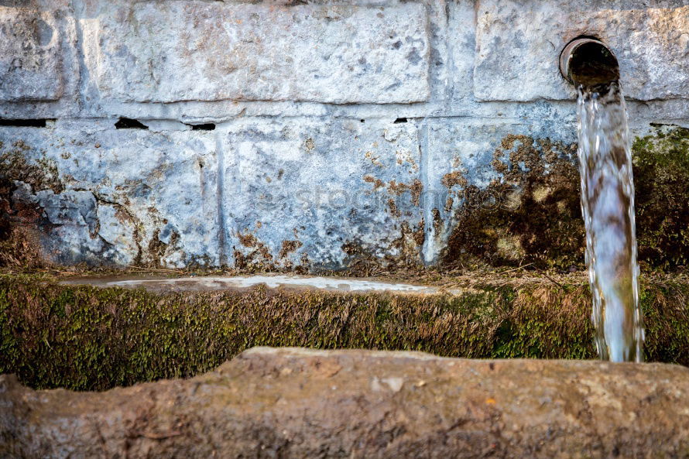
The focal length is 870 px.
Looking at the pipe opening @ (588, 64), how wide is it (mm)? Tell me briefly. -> Measured across, the pipe opening @ (588, 64) comes to 65 mm.
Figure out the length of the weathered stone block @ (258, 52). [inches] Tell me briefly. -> The object referred to as the weathered stone block @ (258, 52) is roughly 14.2 in long.
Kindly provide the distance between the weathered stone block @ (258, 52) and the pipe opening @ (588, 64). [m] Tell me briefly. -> The straight-line distance between the weathered stone block @ (258, 52) and the pipe opening @ (588, 64) is 0.347 m.
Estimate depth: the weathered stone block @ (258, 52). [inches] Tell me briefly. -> The camera sees the weathered stone block @ (258, 52) at a depth of 36.4 in.
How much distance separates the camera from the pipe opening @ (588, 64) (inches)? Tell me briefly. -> The pipe opening @ (588, 64) appears at a camera distance of 35.4 in.
